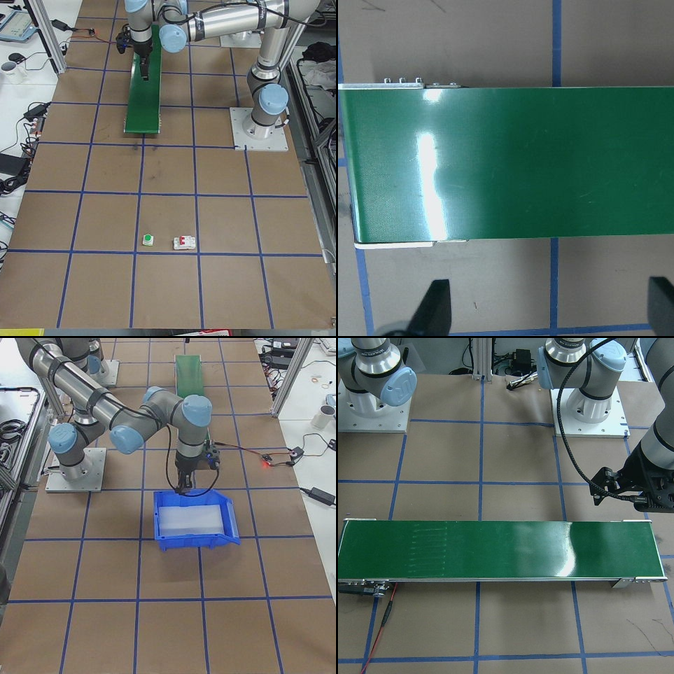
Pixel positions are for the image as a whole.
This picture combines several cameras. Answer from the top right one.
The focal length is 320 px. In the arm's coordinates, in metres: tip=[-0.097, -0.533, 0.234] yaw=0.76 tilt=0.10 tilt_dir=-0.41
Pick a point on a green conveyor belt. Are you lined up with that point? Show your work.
Green conveyor belt: at (561, 162)
Where the gripper would land: (527, 194)
Gap right in the image: about 0.035 m
Gap up in the image: about 0.032 m
Image right, in the arm's axes = (cos(yaw), sin(yaw)) = (cos(0.76), sin(0.76)) = (0.725, 0.689)
Image up, in the arm's axes = (-sin(yaw), cos(yaw)) = (-0.689, 0.725)
Move = gap right * image right + gap up * image up = 0.035 * (0.725, 0.689) + 0.032 * (-0.689, 0.725) = (0.003, 0.047) m
Goal = tip + move = (-0.097, -0.533) + (0.003, 0.047) = (-0.094, -0.486) m
Distance to move = sqrt(0.003^2 + 0.047^2) = 0.047 m
Lined up (within 0.02 m)? 0.047 >= 0.02, so no
